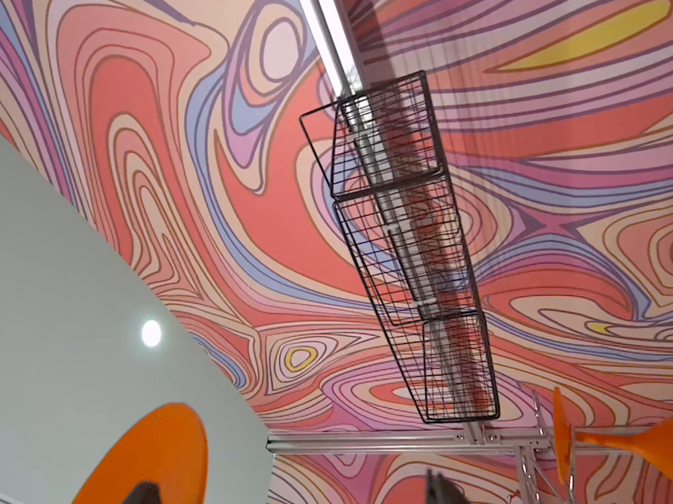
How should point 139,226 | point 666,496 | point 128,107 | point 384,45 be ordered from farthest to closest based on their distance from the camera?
point 666,496, point 139,226, point 128,107, point 384,45

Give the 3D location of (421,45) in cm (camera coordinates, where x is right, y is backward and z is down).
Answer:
(8.2, -46.9, -19.4)

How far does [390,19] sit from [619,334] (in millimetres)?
577

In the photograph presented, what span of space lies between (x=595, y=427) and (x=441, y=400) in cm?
28.5

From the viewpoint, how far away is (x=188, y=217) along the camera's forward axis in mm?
677

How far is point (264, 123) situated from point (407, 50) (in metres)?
0.18

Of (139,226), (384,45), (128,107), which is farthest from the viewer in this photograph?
(139,226)

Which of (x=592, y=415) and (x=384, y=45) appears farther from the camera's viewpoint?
(x=592, y=415)

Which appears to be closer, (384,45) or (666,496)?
(384,45)

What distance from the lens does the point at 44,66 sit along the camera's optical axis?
514 millimetres

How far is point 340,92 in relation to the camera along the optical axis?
457mm

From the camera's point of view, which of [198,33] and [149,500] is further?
[198,33]

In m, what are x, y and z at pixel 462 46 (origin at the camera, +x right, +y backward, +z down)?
(0.120, -0.466, -0.190)

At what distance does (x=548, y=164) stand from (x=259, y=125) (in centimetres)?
34.0

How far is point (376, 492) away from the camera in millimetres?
1014

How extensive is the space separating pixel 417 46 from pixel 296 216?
274 millimetres

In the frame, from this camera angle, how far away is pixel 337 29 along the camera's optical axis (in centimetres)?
41.4

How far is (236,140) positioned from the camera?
57.0 centimetres

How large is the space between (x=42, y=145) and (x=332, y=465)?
874mm

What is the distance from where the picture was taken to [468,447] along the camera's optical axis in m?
1.00

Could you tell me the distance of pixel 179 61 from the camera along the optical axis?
0.50 meters

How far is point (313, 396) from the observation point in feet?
3.31

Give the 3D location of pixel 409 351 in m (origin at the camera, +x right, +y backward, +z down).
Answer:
(0.124, -0.854, 0.170)
